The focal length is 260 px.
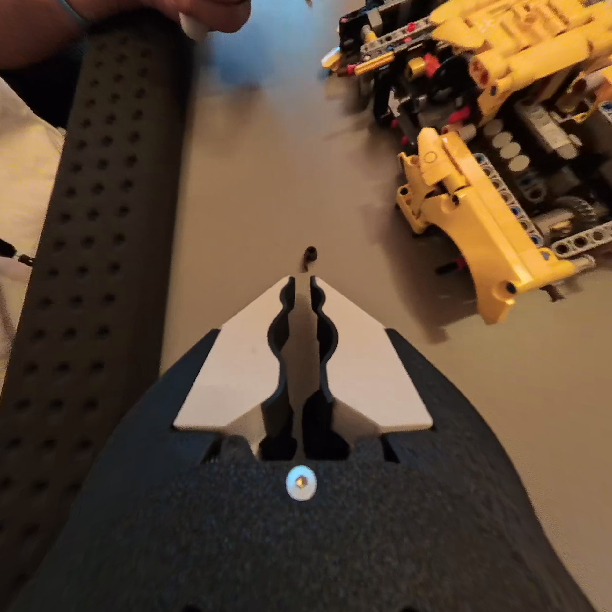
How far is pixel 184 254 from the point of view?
0.19 m

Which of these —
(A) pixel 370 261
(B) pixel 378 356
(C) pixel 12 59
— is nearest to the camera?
(B) pixel 378 356

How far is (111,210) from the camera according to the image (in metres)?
0.18

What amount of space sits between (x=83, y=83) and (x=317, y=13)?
0.21 metres

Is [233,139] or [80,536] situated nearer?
[80,536]

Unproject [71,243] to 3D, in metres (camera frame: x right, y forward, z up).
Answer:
(-0.165, 0.181, 0.044)

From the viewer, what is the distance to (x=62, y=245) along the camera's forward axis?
18.2 cm

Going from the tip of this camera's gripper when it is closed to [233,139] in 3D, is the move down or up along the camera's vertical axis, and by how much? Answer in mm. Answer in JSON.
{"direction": "up", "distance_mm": 121}

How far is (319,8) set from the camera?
229 mm

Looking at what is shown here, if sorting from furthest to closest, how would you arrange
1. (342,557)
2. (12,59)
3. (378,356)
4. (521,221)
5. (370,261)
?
(12,59), (370,261), (521,221), (378,356), (342,557)

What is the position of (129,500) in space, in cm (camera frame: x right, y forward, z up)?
(-3.5, 5.1, -3.8)

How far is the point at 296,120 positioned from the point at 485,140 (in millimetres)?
136

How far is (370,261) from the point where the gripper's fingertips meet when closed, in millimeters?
49

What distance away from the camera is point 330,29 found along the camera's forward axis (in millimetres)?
222

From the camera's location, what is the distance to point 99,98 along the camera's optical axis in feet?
0.69

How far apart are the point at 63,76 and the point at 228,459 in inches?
18.18

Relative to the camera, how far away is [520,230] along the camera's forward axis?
11.3cm

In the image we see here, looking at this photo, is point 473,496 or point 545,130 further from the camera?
point 545,130

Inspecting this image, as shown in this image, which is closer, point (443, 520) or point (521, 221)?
point (443, 520)

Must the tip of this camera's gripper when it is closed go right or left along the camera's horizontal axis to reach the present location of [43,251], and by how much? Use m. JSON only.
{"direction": "left", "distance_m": 0.186}

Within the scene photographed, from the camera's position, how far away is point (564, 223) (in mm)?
132

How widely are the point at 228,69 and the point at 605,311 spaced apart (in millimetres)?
329

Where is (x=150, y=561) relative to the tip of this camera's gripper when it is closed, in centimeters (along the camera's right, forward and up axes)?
(-2.4, -11.2, -5.5)

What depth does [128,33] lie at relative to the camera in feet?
0.74

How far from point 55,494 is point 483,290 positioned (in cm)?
24.9

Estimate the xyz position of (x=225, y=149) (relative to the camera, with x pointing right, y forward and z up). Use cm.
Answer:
(-6.6, 20.8, 12.7)
